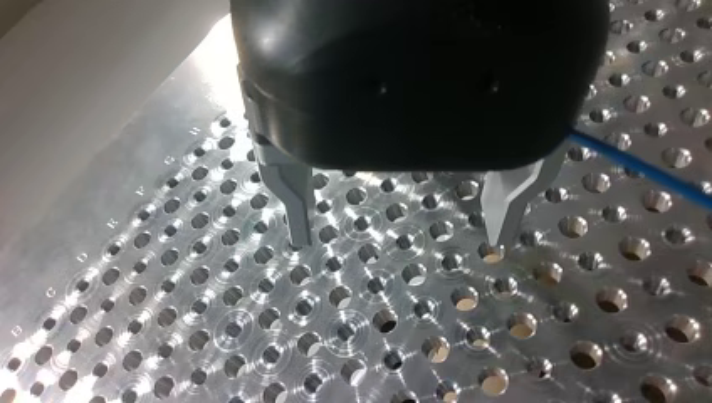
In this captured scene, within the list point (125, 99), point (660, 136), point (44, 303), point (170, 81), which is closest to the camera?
point (660, 136)

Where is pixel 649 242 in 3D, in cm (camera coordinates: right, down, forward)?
(9.3, 0.8, 16.7)

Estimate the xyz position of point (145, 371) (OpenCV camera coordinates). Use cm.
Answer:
(-8.2, 5.9, 19.5)

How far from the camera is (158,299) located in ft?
0.693

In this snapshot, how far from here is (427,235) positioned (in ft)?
0.628

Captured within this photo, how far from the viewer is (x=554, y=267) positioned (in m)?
0.171

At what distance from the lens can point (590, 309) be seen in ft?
0.528

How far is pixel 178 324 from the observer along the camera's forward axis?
20.2cm

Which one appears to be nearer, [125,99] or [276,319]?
[276,319]

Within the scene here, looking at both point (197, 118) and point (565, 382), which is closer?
point (565, 382)

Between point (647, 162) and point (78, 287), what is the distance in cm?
23.7

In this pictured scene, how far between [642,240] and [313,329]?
115mm

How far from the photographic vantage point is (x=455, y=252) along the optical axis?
0.604 ft

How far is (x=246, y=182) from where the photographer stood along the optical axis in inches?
9.15

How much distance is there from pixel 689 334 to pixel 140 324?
19.5 centimetres

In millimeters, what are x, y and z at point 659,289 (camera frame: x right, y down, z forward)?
(92, 22, 159)

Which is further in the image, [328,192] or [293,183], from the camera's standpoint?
[328,192]

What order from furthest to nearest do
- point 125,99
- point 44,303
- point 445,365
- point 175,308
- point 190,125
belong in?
point 125,99 → point 190,125 → point 44,303 → point 175,308 → point 445,365

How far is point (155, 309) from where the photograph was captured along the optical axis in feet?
0.685

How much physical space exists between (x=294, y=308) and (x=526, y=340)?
83 millimetres

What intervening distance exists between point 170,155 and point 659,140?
0.216 meters

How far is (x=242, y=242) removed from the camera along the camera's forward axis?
21.4 centimetres

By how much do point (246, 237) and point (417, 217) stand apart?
0.073 metres
